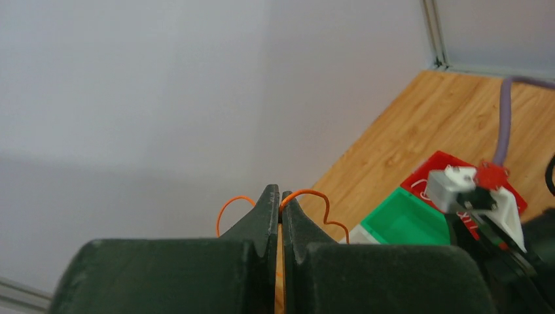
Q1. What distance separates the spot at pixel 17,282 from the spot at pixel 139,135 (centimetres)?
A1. 36.7

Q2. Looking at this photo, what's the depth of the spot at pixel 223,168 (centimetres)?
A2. 69.1

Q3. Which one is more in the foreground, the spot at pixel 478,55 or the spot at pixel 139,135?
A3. spot at pixel 139,135

